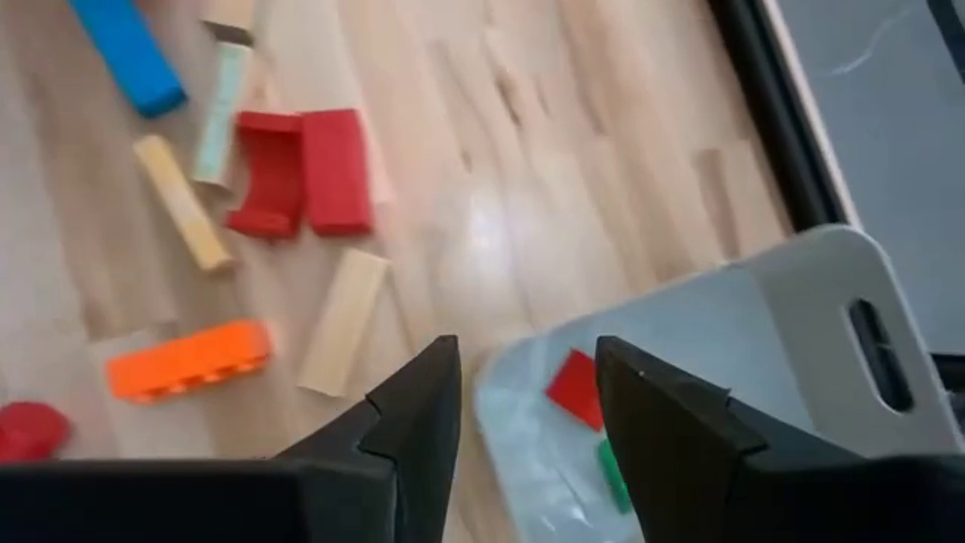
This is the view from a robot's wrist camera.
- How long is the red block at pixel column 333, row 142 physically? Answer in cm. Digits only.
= 6.5
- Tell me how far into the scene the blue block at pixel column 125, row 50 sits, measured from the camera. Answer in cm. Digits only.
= 26.0
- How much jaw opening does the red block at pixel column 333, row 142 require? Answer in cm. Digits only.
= 3.2
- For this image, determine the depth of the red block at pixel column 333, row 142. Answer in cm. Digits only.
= 25.3
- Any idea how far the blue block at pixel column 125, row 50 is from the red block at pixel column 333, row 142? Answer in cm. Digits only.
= 12.7
